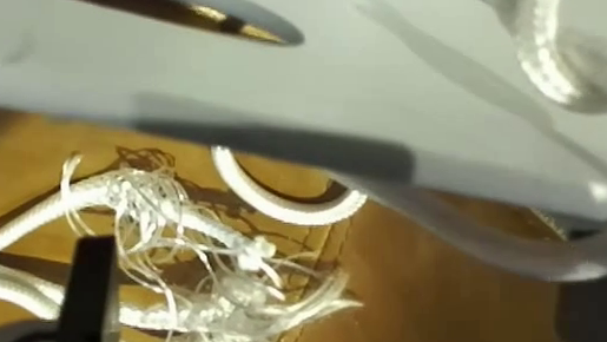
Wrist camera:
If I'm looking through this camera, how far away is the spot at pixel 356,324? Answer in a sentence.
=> Measured from the camera, the spot at pixel 356,324 is 29.8 centimeters away.
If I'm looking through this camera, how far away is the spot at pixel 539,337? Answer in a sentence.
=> Measured from the camera, the spot at pixel 539,337 is 24.2 centimeters away.
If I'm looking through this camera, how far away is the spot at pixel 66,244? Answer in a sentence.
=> Measured from the camera, the spot at pixel 66,244 is 30.6 centimeters away.
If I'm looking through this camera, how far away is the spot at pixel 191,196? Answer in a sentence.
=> Measured from the camera, the spot at pixel 191,196 is 30.6 centimeters away.
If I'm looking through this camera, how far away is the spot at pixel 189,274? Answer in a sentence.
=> Measured from the camera, the spot at pixel 189,274 is 31.3 centimeters away.
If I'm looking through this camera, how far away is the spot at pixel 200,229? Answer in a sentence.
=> Measured from the camera, the spot at pixel 200,229 is 30.3 centimeters away.
